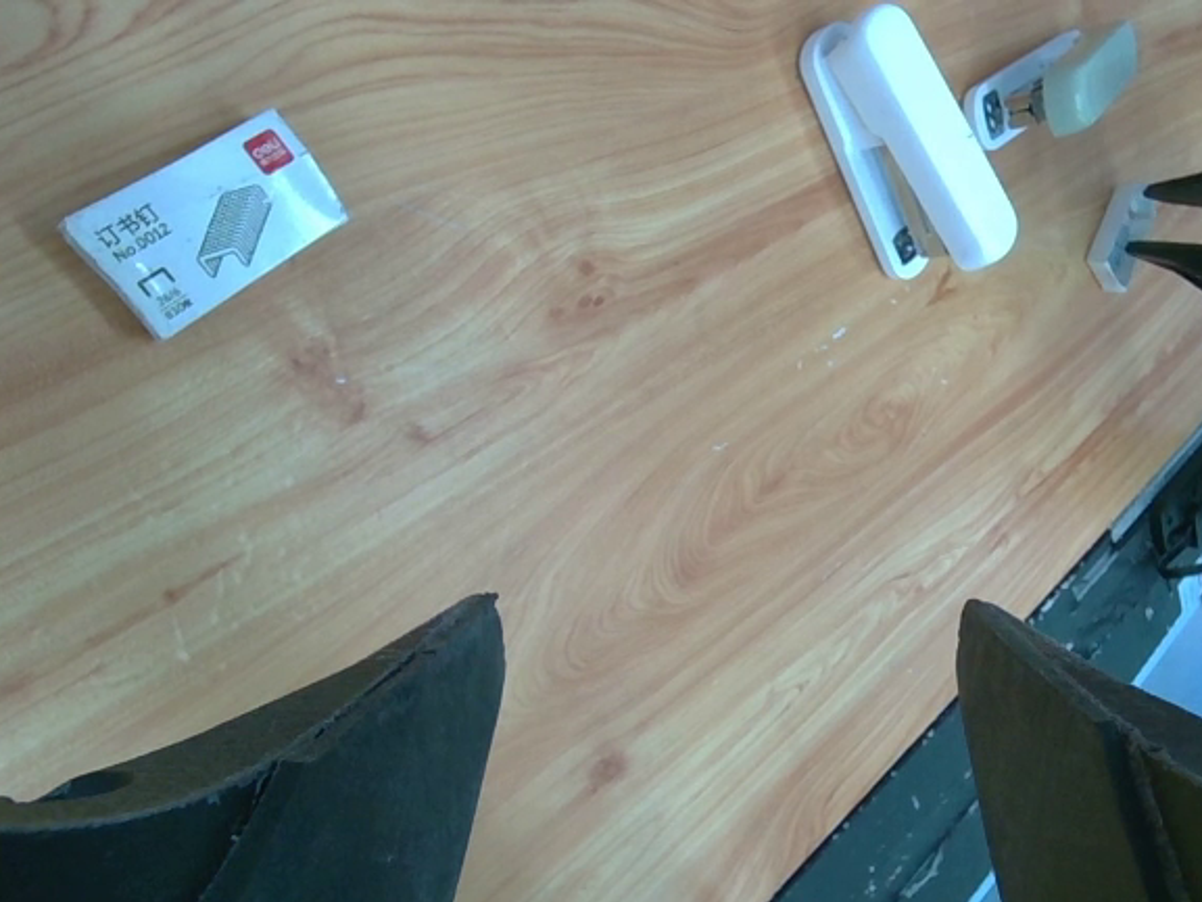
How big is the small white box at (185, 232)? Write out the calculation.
True size ≈ 5.3 cm
Edge pixels: (110, 283), (307, 153)
Size in pixels = √((307 − 110)² + (283 − 153)²) = 236 px
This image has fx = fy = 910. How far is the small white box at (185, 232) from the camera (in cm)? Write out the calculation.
Depth = focal length × true size / size in pixels = 910 × 5.3 / 236 = 20.4 cm
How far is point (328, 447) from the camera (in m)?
0.250
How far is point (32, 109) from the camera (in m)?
0.197
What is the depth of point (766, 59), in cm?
33.4
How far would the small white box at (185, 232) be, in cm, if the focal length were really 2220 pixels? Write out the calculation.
Depth = focal length × true size / size in pixels = 2220 × 5.3 / 236 = 49.9 cm
